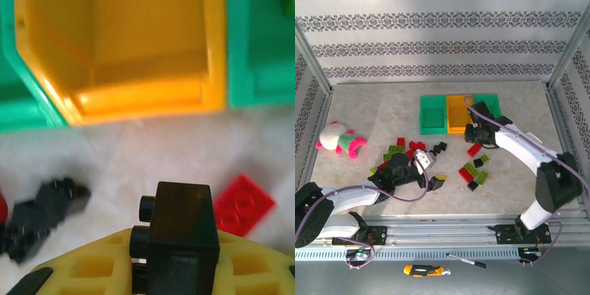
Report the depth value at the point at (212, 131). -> 19.6 centimetres.
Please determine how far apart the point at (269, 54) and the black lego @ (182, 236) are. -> 17.3 centimetres.
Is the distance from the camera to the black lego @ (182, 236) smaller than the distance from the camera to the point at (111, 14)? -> Yes.
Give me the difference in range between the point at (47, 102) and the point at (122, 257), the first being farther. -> 11.0 centimetres.
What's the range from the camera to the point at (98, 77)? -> 21.6 centimetres.
